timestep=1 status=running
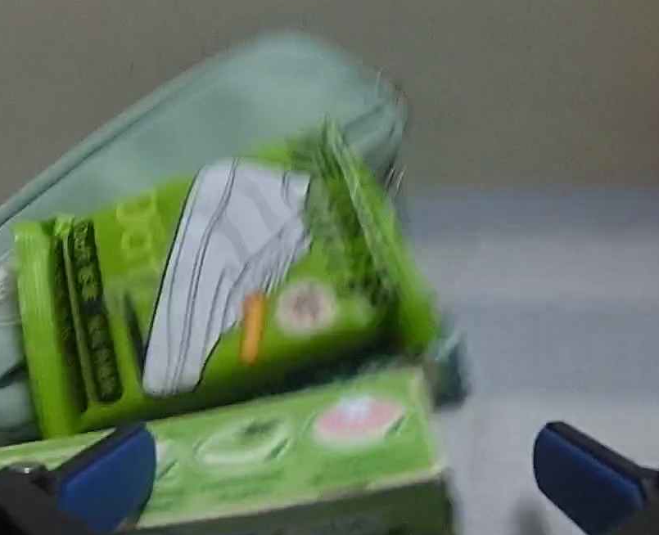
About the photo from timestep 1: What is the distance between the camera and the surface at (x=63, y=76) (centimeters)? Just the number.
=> 33.9
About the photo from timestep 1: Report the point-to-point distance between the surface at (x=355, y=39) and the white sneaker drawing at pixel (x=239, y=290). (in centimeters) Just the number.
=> 16.4
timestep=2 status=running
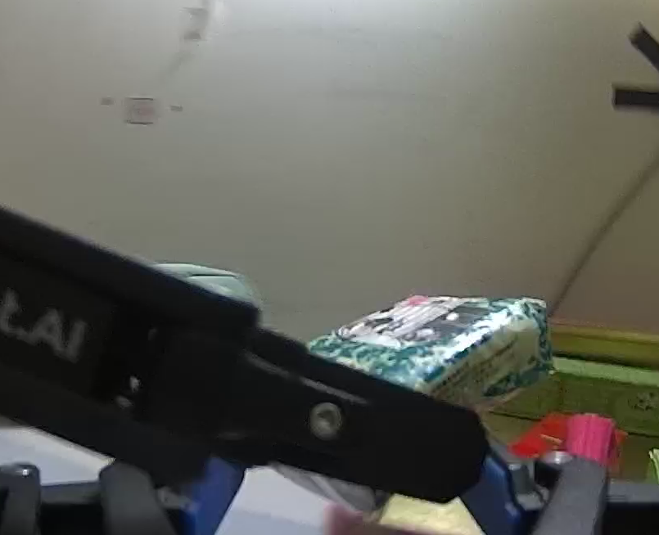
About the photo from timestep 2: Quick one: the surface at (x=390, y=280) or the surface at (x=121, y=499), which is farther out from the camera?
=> surface at (x=390, y=280)
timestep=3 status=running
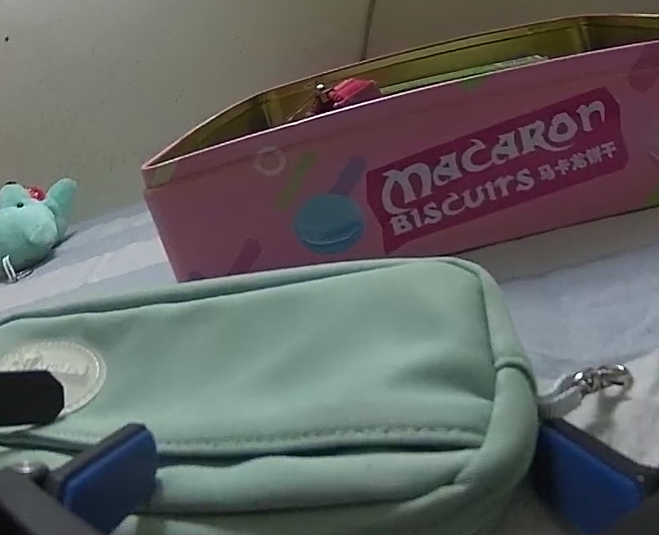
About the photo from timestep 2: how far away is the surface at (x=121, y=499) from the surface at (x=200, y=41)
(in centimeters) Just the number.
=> 47.3
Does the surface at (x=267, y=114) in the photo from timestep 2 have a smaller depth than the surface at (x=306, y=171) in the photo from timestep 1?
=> no
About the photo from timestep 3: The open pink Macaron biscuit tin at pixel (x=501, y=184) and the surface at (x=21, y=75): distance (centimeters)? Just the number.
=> 51.8
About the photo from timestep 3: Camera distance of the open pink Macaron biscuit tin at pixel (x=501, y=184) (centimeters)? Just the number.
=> 23.4
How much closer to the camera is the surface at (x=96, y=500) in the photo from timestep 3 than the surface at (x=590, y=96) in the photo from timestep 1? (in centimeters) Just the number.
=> 18.7
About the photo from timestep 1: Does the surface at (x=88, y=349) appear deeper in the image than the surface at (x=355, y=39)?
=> no
